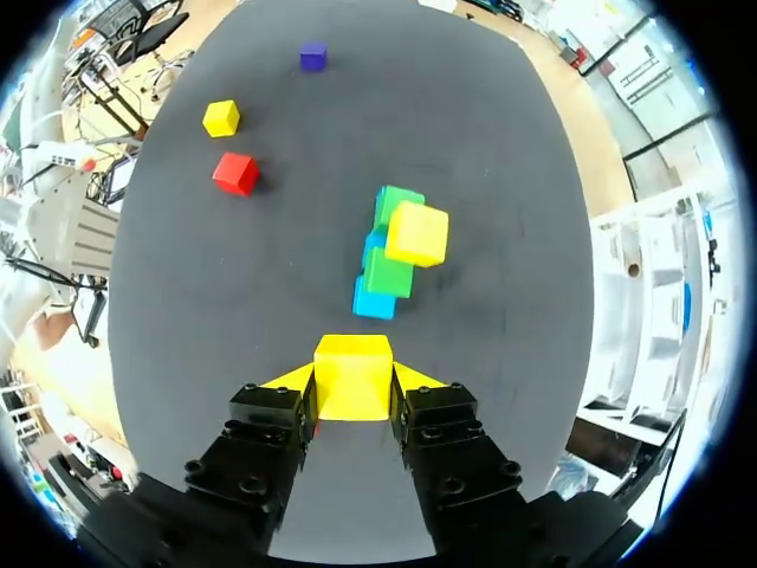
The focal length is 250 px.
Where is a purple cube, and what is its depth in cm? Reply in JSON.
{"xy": [311, 64], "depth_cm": 22.6}
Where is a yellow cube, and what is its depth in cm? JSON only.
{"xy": [419, 227], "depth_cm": 13.7}
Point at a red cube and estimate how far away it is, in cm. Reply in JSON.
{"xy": [238, 172], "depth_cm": 18.6}
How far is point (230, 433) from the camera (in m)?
0.061
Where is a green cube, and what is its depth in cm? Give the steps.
Pixel: (387, 277)
Opposite edges: (365, 268), (412, 276)
Size in pixels = sqrt((412 - 365)^2 + (276 - 268)^2) = 48 px
Actual size ≈ 3.2 cm
Distance from the camera = focal length * actual size / size in pixels = 250 * 3.2 / 48 = 16.7 cm
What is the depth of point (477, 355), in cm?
22.8
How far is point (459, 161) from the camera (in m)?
0.243
